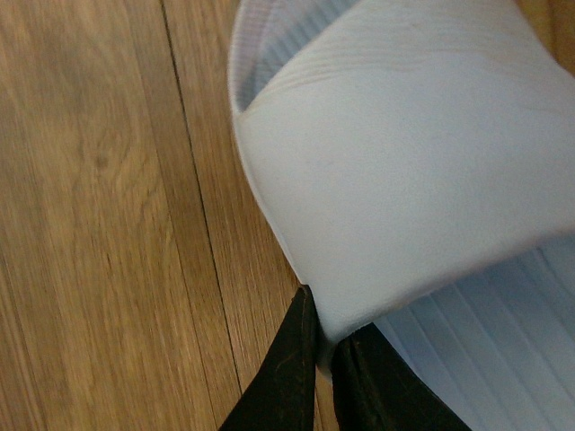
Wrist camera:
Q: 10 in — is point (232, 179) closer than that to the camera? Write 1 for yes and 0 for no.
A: 1
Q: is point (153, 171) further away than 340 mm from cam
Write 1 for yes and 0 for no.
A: 0
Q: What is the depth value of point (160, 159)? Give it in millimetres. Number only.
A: 173
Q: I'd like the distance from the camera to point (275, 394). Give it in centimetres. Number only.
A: 6.1
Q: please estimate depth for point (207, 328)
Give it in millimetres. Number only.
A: 177
